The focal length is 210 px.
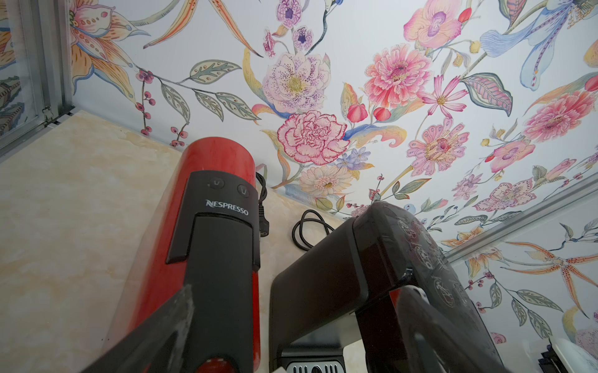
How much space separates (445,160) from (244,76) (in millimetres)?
508

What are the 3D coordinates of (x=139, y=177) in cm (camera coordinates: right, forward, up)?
(-26.1, 34.9, 0.6)

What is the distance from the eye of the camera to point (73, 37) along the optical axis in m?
0.323

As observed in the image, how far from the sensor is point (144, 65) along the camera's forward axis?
35.3 centimetres

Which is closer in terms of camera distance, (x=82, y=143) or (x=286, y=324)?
(x=286, y=324)

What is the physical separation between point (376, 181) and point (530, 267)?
584mm

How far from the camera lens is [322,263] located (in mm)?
278

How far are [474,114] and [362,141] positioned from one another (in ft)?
0.786

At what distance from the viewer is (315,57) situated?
36.1 centimetres

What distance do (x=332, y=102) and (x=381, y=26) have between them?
134mm

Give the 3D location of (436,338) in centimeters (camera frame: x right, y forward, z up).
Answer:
(4.8, 7.2, -5.1)

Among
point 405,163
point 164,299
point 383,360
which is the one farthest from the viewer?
point 405,163

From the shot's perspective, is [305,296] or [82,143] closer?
[305,296]

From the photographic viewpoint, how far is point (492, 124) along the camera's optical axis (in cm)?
47.0

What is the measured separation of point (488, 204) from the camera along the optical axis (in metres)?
0.658

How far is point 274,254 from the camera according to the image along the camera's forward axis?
40.6cm

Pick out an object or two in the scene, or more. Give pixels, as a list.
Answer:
- red coffee machine (214, 154)

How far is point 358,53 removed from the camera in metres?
0.362
